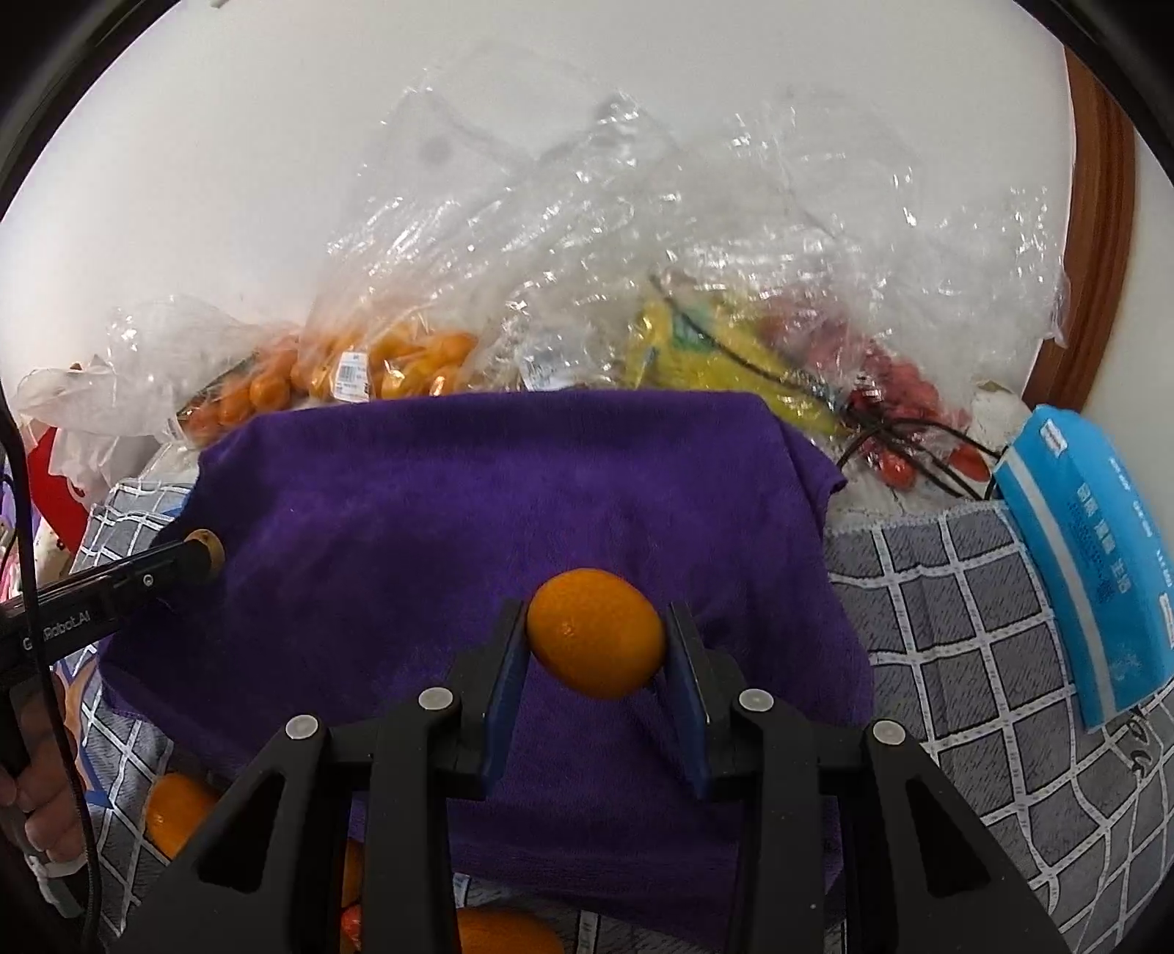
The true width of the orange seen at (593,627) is thirty-five millimetres.
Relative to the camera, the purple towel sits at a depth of two hundred ten millimetres.
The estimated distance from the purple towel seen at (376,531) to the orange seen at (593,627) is one hundred fifty-six millimetres.
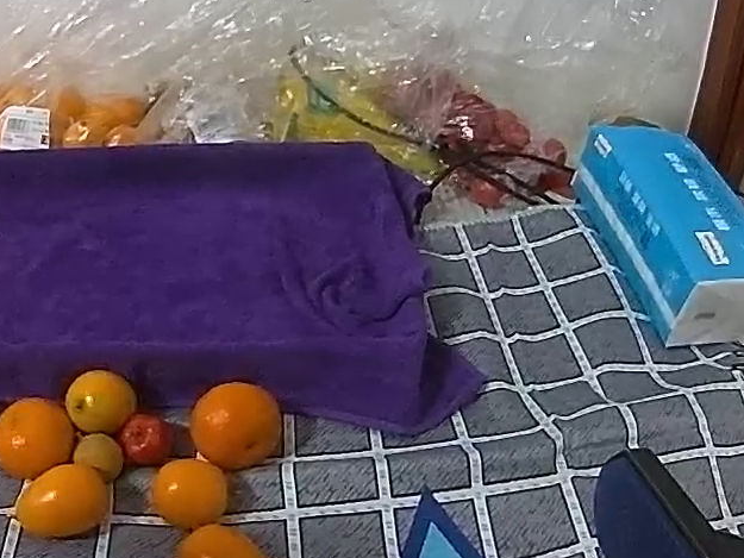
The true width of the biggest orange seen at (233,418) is forty-one millimetres.
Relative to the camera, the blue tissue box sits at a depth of three hundred seventy-four millimetres.
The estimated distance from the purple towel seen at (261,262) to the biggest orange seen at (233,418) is one hundred fifty-two millimetres.
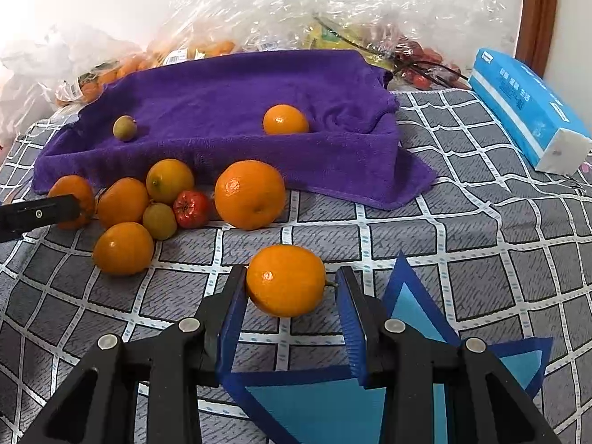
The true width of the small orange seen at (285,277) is thirty-one millimetres.
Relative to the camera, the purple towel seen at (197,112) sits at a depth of two hundred seventy-five millimetres.
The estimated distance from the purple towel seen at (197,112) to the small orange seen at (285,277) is two hundred thirty-six millimetres.
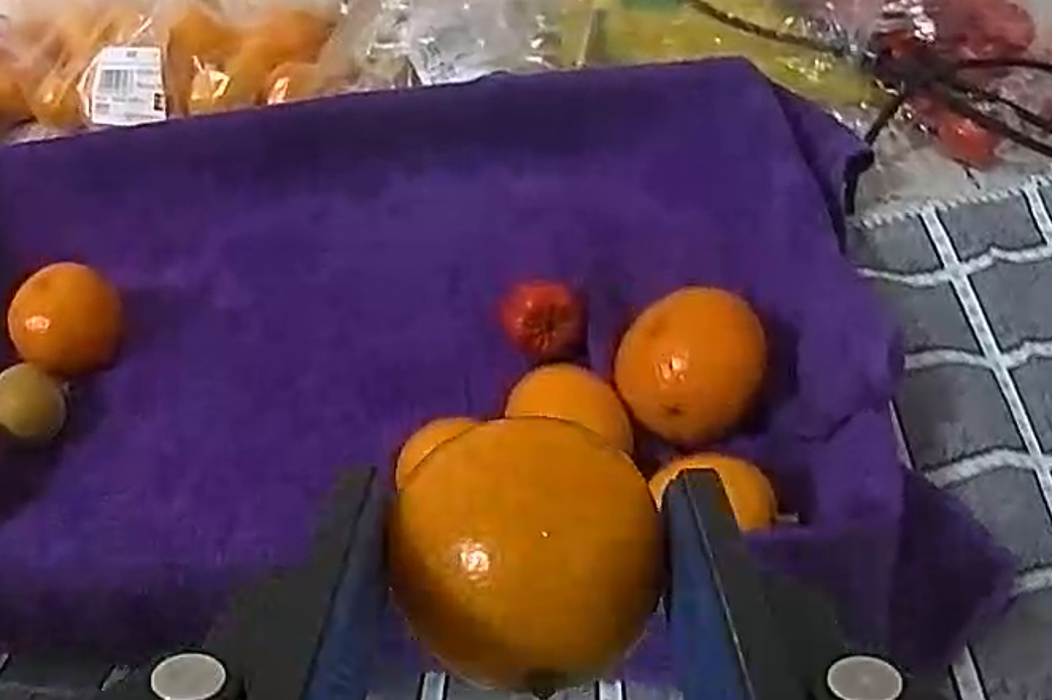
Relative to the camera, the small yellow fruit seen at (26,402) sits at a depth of two hundred seventy-eight millimetres.
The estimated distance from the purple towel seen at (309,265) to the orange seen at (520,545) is two hundred fifty-one millimetres.
